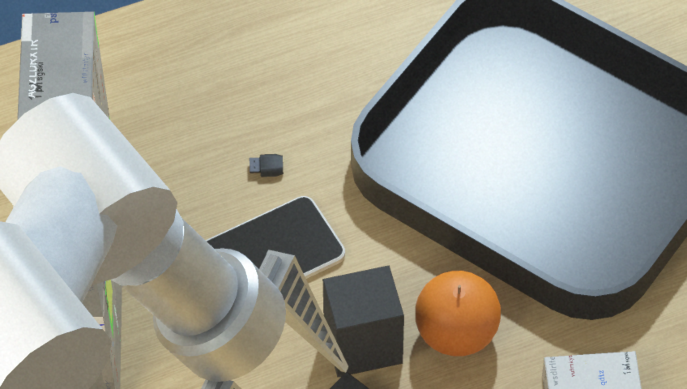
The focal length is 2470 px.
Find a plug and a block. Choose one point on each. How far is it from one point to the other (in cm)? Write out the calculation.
Plug: at (266, 165), depth: about 207.2 cm
Block: at (365, 318), depth: about 191.2 cm
Offset in the image plane: about 14.6 cm
Depth offset = 207.2 - 191.2 = 16.0 cm
Distance = sqrt(offset in the image plane^2 + depth offset^2) = sqrt(14.6^2 + 16.0^2) = 21.7 cm
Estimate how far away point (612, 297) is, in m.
1.975
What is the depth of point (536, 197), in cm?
206.2
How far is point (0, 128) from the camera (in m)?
2.108
